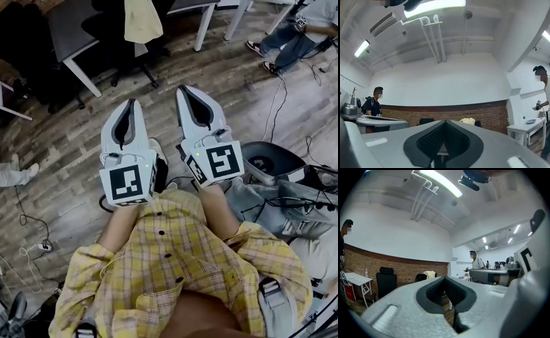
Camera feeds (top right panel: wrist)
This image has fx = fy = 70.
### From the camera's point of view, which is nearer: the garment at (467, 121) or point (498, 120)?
The garment at (467, 121).

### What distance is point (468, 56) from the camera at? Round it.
About 7 ft.

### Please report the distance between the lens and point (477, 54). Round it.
About 7 ft.

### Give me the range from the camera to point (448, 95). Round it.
About 5 ft.

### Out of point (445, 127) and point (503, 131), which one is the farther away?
Point (503, 131).

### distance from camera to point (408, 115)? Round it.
About 5 ft.

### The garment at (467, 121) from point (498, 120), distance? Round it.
About 5 ft.

